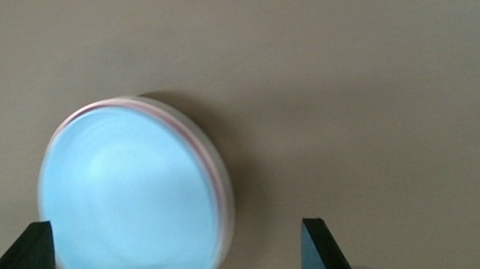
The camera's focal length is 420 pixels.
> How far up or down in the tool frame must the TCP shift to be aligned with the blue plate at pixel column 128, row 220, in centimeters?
The up/down move of the end effector in its own frame that lines it up with the blue plate at pixel column 128, row 220 is 10.8 cm down.
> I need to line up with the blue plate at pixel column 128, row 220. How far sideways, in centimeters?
For the blue plate at pixel column 128, row 220: 6.1 cm left.
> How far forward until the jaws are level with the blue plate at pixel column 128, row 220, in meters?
It's 0.227 m.
